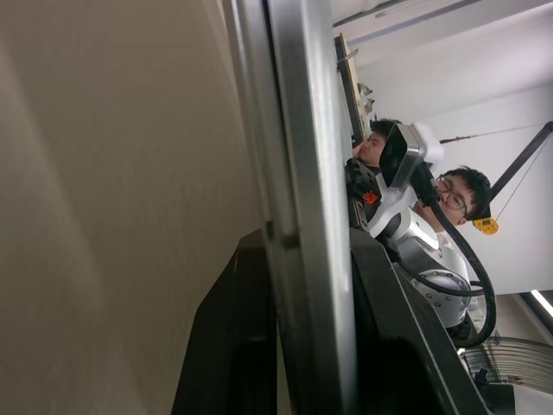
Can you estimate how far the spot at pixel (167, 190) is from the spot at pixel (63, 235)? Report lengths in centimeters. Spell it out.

Three centimetres

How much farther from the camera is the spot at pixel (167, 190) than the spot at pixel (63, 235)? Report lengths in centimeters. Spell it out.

Three centimetres

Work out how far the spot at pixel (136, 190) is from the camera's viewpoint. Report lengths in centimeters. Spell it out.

Ten centimetres

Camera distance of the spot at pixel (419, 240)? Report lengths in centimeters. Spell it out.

Thirty centimetres

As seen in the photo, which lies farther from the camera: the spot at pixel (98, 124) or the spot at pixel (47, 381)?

The spot at pixel (98, 124)

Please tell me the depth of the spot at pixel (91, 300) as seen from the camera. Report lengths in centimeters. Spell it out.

Eight centimetres

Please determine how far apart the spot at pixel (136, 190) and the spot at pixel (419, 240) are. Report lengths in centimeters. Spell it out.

Twenty-seven centimetres

